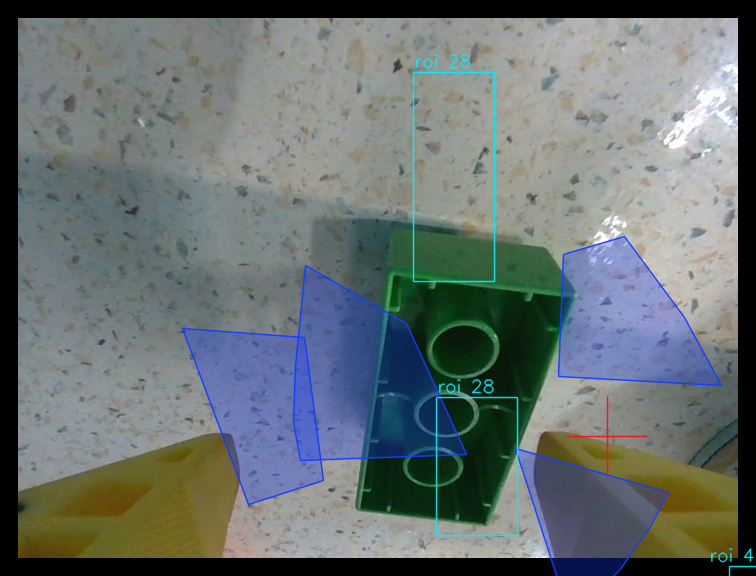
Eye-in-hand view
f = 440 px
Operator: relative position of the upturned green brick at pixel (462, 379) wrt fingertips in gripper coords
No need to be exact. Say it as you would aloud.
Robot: two centimetres to the right, two centimetres up, zero centimetres forward
